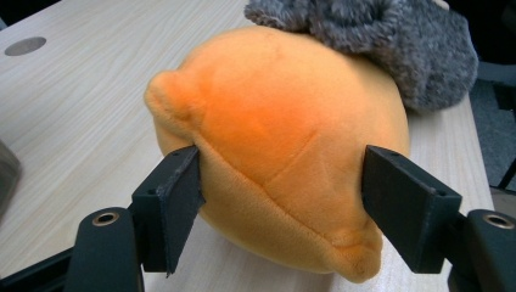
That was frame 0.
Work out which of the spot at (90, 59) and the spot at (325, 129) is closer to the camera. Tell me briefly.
The spot at (325, 129).
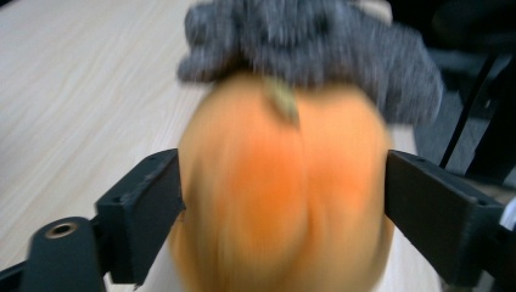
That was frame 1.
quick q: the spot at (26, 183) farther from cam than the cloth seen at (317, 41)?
Yes
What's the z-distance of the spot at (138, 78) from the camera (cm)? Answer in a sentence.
The depth is 29.4 centimetres.
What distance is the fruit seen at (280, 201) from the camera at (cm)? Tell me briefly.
8.4 centimetres from the camera.
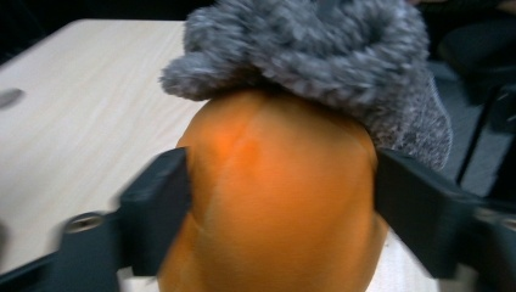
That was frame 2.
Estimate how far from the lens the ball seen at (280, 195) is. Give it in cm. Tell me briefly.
Depth: 8.4 centimetres.
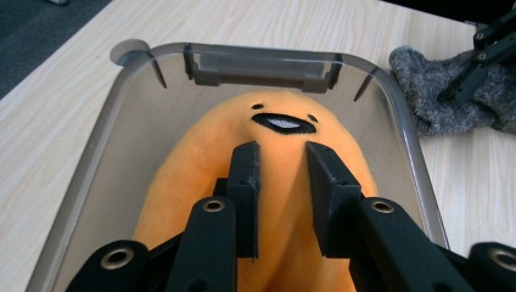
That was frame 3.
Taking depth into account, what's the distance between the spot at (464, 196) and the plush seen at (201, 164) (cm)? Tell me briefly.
Just about 27.3 centimetres.
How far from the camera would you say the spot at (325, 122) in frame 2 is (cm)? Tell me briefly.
Roughly 9.0 centimetres from the viewpoint.
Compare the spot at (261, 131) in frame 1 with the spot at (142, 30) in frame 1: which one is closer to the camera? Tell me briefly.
Should be the spot at (261, 131) in frame 1.
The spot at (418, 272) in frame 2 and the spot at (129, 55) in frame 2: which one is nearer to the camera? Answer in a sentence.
It looks like the spot at (418, 272) in frame 2 is nearer.
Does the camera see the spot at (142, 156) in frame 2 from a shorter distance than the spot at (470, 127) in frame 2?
Yes
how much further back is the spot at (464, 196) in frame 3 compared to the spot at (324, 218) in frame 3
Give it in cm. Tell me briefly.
Just about 17.8 centimetres.
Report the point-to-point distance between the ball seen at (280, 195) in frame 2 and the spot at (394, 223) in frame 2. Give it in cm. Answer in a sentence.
They're about 3.8 centimetres apart.
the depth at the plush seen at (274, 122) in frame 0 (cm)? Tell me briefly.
Close to 8.9 centimetres.
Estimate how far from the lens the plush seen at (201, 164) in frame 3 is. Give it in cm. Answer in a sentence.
It's roughly 11.6 centimetres from the lens.
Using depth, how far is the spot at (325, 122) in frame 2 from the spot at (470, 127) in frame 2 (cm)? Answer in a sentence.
It's about 133.0 centimetres.
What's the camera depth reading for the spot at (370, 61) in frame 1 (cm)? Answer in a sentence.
It's roughly 11.0 centimetres from the lens.
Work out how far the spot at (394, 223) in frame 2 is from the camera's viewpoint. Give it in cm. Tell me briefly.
Close to 8.4 centimetres.
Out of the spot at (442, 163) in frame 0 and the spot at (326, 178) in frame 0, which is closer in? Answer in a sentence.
That's the spot at (326, 178) in frame 0.
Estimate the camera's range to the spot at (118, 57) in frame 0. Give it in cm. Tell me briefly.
Looks like 31.3 centimetres.
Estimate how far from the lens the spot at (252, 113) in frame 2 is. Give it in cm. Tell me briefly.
Around 9.1 centimetres.
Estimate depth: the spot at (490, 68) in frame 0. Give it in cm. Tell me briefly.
116.3 centimetres, roughly.
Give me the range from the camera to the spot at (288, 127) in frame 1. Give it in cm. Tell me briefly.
Depth: 9.4 centimetres.
